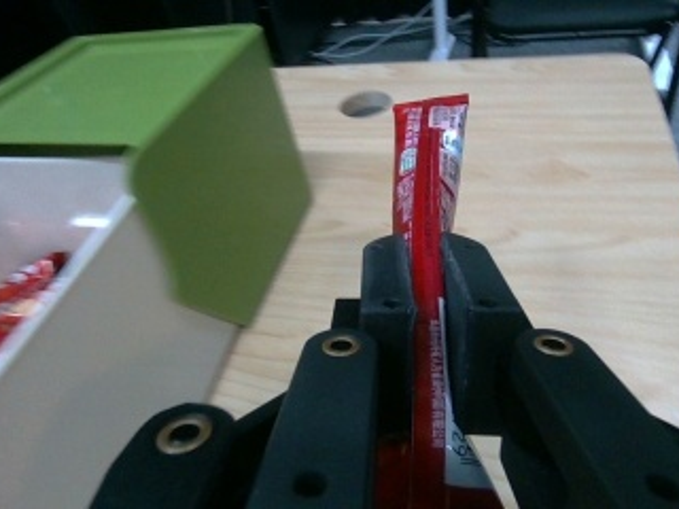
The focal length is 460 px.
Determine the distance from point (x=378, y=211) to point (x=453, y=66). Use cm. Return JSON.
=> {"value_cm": 22.5}
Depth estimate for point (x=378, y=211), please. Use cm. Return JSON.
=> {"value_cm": 33.0}
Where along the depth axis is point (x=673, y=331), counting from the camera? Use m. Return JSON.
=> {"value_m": 0.219}
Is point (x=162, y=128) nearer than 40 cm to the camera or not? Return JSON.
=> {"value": true}
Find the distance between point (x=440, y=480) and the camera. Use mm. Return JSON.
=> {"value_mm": 75}
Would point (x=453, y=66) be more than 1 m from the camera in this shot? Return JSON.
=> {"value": false}
